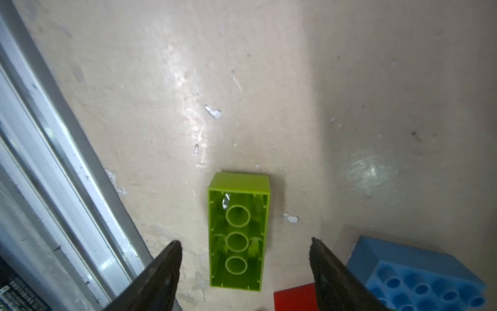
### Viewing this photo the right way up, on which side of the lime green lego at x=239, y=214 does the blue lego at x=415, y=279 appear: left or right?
Right

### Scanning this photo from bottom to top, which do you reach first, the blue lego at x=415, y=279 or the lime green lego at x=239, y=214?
The blue lego

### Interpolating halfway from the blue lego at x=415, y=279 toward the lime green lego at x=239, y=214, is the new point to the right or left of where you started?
Left

